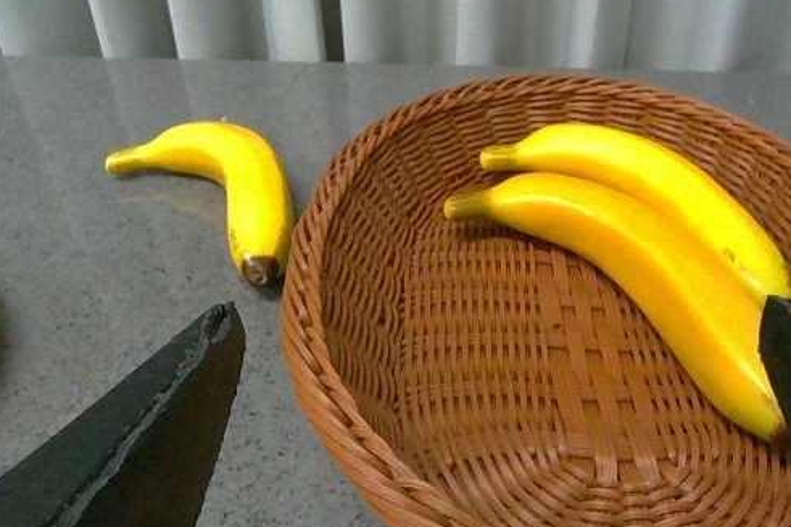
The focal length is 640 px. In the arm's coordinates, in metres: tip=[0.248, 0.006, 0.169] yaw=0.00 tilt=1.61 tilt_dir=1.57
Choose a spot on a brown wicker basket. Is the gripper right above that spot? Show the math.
Brown wicker basket: at (492, 394)
Going straight down, the gripper lands: below the image
Error right in the image: about 0.013 m
Error up in the image: about 0.119 m
Image right, in the arm's axes = (cos(yaw), sin(yaw)) = (cos(0.00), sin(0.00)) = (1.000, 0.000)
Image up, in the arm's axes = (-sin(yaw), cos(yaw)) = (0.000, 1.000)
Move = error right * image right + error up * image up = 0.013 * (1.000, 0.000) + 0.119 * (0.000, 1.000) = (0.013, 0.119) m
Target = tip + move = (0.248, 0.006) + (0.013, 0.119) = (0.261, 0.125) m
Distance to move = sqrt(0.013^2 + 0.119^2) = 0.120 m
Lined up (within 0.02 m)? 0.120 >= 0.02, so no
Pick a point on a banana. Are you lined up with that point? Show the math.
Banana: at (221, 152)
Going straight down, the gripper lands: below the image
Error right in the image: about -0.147 m
Error up in the image: about 0.288 m
Image right, in the arm's axes = (cos(yaw), sin(yaw)) = (cos(0.00), sin(0.00)) = (1.000, 0.000)
Image up, in the arm's axes = (-sin(yaw), cos(yaw)) = (0.000, 1.000)
Move = error right * image right + error up * image up = -0.147 * (1.000, 0.000) + 0.288 * (0.000, 1.000) = (-0.147, 0.288) m
Target = tip + move = (0.248, 0.006) + (-0.147, 0.288) = (0.101, 0.294) m
Distance to move = sqrt((-0.147)^2 + 0.288^2) = 0.323 m
Lined up (within 0.02 m)? 0.323 >= 0.02, so no
